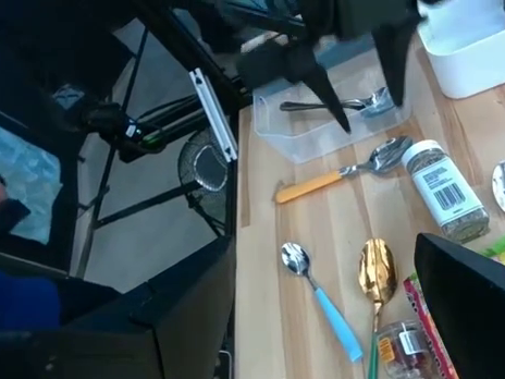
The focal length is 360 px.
**To close the horizontal gap between the jar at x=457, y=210 and the gripper by moving only the gripper, should it be shifted left or right?**
Right

**To get the jar closer to the gripper, should someone slide it right or left in the camera image?**
Left

